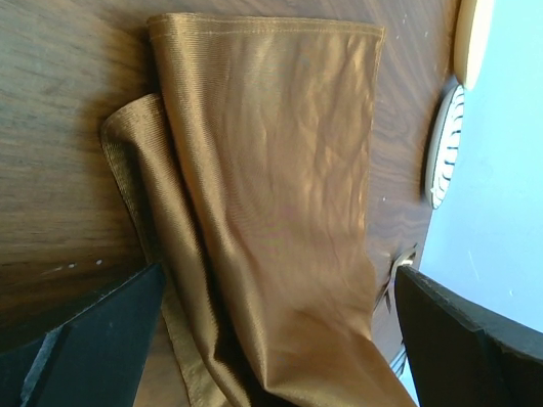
how far away is the surface at column 253, row 193 from the camera in this shot
No need to be exact.
21 centimetres from the camera.

Range to the surface at column 259, row 190? No need to be exact.
The surface at column 259, row 190 sits about 21 centimetres away.

How far is the surface at column 331, row 81 from the napkin near column 273, row 185? No need to be exact.
~9 centimetres

I need the actual distance from the surface at column 225, row 323 to the surface at column 184, row 40, not the on-screen one. No need to be exact.
They're about 12 centimetres apart.

what's the real distance the surface at column 407, row 164 to the surface at column 259, row 190
No need to be exact.
The distance is about 33 centimetres.

Out of the napkin near column 273, row 185 and the surface at column 225, row 323, which one is the farther away?
That's the napkin near column 273, row 185.

What's the z-distance of the surface at column 407, row 164 from the camera? No need to be exact.
The surface at column 407, row 164 sits about 49 centimetres away.

Could you check which is nearer to the camera, the surface at column 331, row 81 or the surface at column 442, row 18?
The surface at column 331, row 81 is the nearer one.

